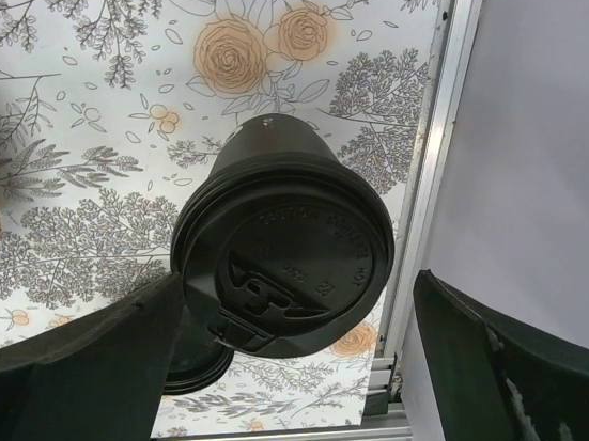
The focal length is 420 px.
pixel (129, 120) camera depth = 24.2cm
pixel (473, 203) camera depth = 26.6cm
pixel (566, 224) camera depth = 18.9cm
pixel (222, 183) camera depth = 14.6cm
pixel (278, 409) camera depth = 39.1cm
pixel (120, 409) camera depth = 9.8cm
